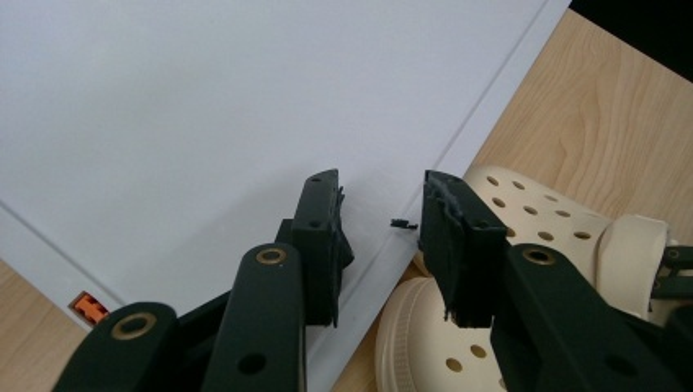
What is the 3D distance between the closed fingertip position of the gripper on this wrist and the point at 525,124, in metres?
0.31

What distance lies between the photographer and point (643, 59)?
42.3 centimetres

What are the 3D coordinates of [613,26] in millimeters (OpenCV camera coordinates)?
(410, -261, 541)

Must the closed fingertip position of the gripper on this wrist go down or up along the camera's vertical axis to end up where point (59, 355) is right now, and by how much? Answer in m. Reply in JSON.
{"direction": "down", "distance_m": 0.095}

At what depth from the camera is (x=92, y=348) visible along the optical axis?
2.04 inches

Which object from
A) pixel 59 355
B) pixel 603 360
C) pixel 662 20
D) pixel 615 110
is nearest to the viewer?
pixel 603 360

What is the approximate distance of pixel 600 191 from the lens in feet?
1.11

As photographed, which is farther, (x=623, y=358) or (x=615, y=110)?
(x=615, y=110)

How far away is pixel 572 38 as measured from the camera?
0.42 m

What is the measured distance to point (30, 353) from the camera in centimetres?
22.6

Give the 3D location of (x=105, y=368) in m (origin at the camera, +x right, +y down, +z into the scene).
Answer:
(-0.033, 0.024, 0.049)

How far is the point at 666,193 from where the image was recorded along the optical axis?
0.35 metres

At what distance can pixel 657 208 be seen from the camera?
1.112 feet

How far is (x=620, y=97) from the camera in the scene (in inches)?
15.46

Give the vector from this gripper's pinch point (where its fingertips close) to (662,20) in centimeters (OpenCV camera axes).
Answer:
(43.7, -25.6, 38.6)

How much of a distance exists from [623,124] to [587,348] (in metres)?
0.43

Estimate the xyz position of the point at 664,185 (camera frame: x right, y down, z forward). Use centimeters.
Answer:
(31.7, -1.1, 35.1)

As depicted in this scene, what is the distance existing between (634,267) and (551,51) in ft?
1.00

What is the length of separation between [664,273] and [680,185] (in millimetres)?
203

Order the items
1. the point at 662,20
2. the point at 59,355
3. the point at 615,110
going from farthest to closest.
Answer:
1. the point at 662,20
2. the point at 615,110
3. the point at 59,355

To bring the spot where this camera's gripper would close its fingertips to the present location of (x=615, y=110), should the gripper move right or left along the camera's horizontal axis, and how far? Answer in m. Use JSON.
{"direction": "right", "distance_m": 0.283}

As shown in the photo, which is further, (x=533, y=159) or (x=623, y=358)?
(x=533, y=159)

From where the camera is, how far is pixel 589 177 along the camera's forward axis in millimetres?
343

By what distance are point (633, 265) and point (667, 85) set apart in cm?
34.2

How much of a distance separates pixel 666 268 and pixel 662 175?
0.20 metres

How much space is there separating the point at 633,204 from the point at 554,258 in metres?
0.35

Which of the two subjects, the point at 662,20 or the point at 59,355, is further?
the point at 662,20
